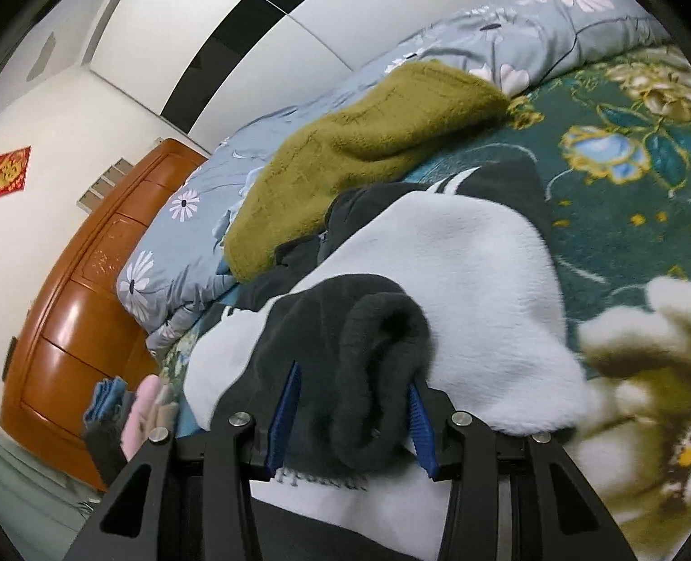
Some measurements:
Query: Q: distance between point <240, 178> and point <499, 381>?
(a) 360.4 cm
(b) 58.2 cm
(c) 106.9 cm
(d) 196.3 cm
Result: c
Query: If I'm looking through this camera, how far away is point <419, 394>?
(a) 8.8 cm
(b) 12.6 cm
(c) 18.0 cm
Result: a
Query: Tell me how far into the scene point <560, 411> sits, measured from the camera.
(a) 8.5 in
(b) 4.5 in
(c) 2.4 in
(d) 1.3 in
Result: c
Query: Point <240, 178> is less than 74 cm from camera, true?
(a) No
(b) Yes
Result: a
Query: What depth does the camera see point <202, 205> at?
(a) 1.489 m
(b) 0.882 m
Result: b
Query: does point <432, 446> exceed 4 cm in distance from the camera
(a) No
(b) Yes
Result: b
